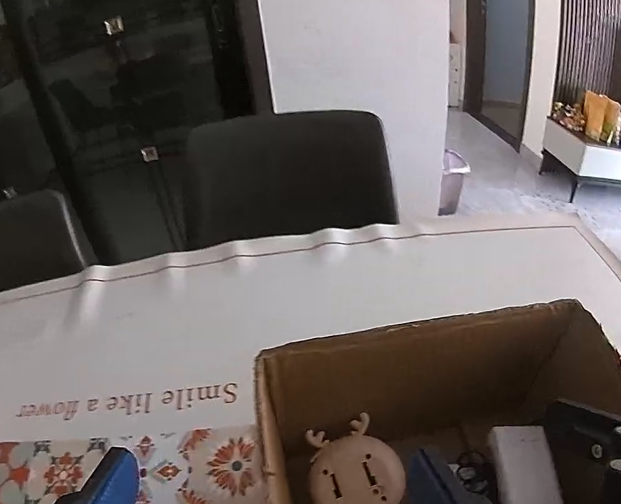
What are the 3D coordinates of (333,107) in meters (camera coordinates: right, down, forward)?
(0.083, -0.492, 1.347)

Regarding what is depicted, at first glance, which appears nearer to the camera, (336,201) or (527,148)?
(336,201)

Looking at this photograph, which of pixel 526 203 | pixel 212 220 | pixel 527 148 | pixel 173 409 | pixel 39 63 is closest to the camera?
pixel 173 409

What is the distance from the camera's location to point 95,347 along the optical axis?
45.5 centimetres

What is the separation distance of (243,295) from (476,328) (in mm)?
322

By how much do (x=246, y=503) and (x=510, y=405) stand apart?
254 millimetres

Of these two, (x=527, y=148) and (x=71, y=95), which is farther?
(x=527, y=148)

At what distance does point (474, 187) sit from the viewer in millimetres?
2248

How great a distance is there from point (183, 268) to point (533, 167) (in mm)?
2649

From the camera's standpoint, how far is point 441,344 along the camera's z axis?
0.257 metres

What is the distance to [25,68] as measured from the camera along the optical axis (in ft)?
3.687

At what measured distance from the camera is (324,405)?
279 millimetres

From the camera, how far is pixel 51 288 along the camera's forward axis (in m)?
0.561

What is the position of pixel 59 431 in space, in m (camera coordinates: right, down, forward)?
(-0.273, 0.183, 0.358)

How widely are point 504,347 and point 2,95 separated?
1714 millimetres

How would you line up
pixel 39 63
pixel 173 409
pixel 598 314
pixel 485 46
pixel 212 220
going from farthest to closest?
pixel 485 46
pixel 39 63
pixel 212 220
pixel 598 314
pixel 173 409

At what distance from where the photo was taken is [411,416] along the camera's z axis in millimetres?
310

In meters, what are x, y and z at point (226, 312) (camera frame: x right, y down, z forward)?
(-0.101, 0.072, 0.489)

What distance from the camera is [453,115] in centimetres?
333.0

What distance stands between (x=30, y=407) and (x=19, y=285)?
0.323 m

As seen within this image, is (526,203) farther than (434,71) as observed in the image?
Yes

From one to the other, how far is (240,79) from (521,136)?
7.100 ft

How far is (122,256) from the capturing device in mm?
1671
